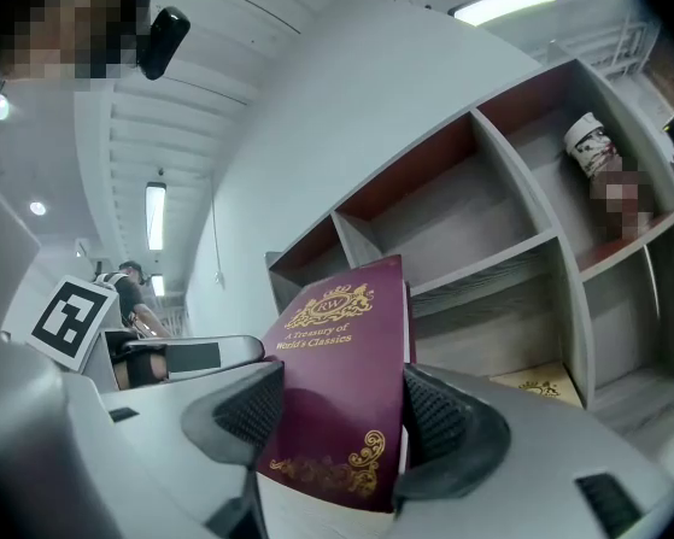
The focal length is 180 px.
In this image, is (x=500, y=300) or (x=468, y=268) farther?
(x=500, y=300)

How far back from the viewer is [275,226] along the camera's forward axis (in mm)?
774

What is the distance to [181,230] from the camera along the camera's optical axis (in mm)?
2342

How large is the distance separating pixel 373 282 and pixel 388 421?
11.6cm

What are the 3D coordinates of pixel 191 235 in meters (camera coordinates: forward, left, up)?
(2.497, 2.361, 0.557)

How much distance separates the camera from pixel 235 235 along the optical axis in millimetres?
1115

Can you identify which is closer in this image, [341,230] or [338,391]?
[338,391]

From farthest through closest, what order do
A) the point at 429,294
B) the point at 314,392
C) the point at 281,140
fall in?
1. the point at 281,140
2. the point at 429,294
3. the point at 314,392

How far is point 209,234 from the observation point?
1632 mm

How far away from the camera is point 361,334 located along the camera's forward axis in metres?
0.127

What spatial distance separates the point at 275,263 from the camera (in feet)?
1.740

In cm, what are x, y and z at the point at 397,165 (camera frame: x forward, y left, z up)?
(28.1, -10.2, 17.9)

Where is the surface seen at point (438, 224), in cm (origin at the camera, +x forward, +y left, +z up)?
(34.7, -21.2, 9.5)

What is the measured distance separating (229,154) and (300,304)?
5.647 feet

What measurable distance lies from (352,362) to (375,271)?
0.101 meters

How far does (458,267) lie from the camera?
323mm

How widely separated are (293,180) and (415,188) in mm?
504

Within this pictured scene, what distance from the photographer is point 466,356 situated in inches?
12.28

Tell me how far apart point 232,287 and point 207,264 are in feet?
2.622

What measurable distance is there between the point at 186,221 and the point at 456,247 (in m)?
3.189

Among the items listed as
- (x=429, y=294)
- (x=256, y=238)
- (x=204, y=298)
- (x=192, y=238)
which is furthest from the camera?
(x=192, y=238)

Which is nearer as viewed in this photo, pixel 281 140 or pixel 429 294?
pixel 429 294

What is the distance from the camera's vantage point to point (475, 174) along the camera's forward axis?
28.6 cm
